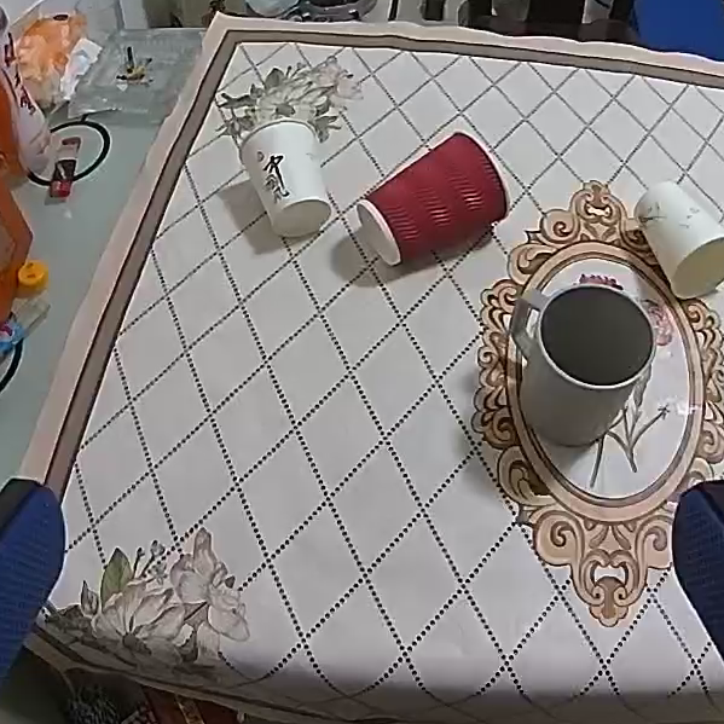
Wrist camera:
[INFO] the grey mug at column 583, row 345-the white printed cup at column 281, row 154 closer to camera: The grey mug.
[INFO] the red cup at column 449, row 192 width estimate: 3 inches.
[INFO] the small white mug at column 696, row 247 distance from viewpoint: 22 inches.
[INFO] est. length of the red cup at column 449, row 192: 5 inches.
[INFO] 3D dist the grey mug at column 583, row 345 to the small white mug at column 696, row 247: 6 inches.
